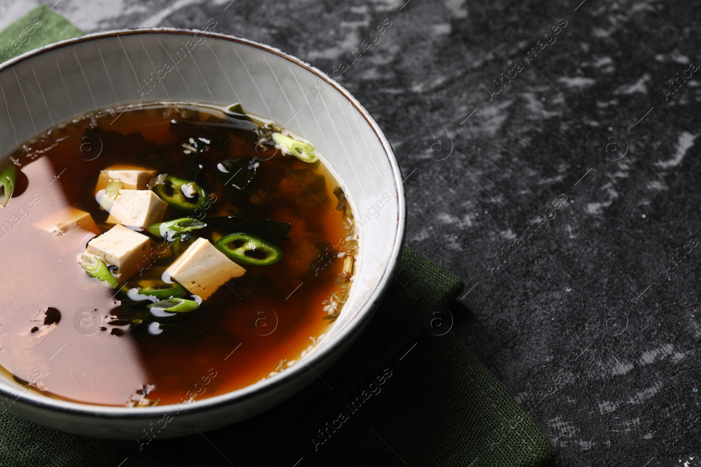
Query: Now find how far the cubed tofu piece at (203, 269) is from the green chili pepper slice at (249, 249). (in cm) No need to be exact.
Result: 2 cm.
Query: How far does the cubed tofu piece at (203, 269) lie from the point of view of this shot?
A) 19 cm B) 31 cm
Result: B)
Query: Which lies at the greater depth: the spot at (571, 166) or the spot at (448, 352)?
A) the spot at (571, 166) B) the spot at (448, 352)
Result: A)
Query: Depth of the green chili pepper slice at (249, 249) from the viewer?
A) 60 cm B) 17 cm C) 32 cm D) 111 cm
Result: C)
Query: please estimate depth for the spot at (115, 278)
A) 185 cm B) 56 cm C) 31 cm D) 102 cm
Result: C)
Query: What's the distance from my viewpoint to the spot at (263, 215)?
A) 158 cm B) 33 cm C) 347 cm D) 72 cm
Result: B)
